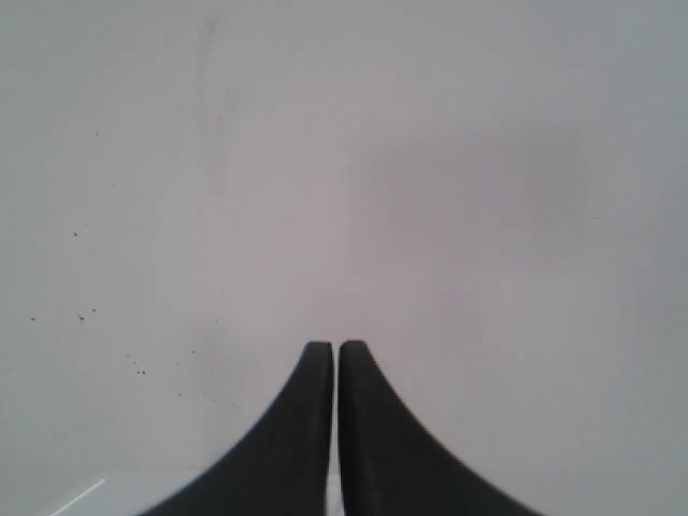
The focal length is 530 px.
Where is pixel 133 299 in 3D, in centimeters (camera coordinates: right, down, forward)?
(-31.8, 9.7, 81.3)

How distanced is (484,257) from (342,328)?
0.22m

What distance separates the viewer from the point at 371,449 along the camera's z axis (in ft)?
0.25

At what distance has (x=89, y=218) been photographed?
0.82m

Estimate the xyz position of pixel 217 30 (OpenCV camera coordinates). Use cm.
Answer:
(-17.9, -29.5, 76.5)

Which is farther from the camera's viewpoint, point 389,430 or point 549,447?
point 549,447

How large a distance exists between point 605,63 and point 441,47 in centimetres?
20.4

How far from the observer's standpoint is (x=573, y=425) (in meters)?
0.69

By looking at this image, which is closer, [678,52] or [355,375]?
[355,375]

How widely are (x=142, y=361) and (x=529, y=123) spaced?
2.154 feet

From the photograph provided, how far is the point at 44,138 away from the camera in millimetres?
831

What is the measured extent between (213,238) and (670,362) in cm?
62.8

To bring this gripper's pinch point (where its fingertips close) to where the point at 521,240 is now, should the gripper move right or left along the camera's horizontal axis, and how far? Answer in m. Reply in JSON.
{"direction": "right", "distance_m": 0.235}

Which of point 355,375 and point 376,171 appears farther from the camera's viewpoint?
point 376,171

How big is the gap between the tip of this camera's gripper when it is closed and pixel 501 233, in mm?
617

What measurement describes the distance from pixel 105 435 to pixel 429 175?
637mm

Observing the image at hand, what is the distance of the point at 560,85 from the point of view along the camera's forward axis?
0.68 m

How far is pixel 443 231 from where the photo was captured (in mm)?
715

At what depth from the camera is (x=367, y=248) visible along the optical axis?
736 mm

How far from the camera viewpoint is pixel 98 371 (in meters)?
0.83

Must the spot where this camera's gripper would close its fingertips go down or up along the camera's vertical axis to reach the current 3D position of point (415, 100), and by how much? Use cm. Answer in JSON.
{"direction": "up", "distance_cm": 21.4}

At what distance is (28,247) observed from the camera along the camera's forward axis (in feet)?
2.77

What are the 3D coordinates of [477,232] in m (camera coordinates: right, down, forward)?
(0.180, -0.004, 0.706)

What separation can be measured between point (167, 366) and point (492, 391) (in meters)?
0.48

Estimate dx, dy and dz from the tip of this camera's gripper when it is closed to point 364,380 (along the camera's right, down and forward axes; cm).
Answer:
(0.5, -0.6, -2.3)
